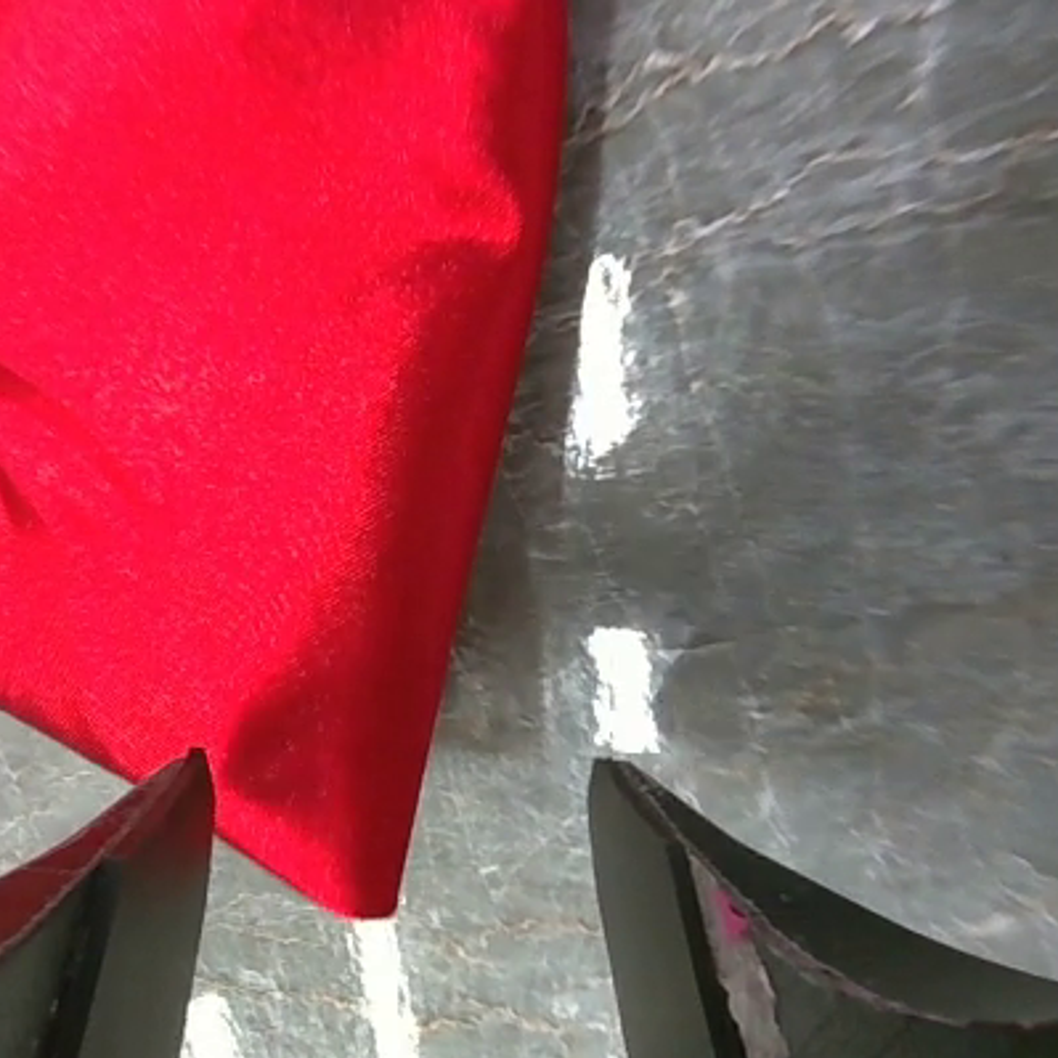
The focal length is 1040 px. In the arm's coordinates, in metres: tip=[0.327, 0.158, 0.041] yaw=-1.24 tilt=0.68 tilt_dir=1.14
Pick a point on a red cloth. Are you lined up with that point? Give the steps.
Red cloth: at (86, 324)
Where the gripper would land if lowered straight down: (415, 770)
Error right in the picture ~ -0.069 m
Error up in the picture ~ 0.058 m
Picture right, in the arm's axes = (cos(yaw), sin(yaw)) = (cos(-1.24), sin(-1.24)) = (0.325, -0.946)
Picture up, in the arm's axes = (-sin(yaw), cos(yaw)) = (0.946, 0.325)
Move = error right * picture right + error up * picture up = -0.069 * (0.325, -0.946) + 0.058 * (0.946, 0.325) = (0.032, 0.084) m
New position = tip + move = (0.327, 0.158) + (0.032, 0.084) = (0.359, 0.242) m
Distance to move = sqrt(0.032**2 + 0.084**2) = 0.090 m
Lined up (within 0.02 m)? 0.090 >= 0.02, so no
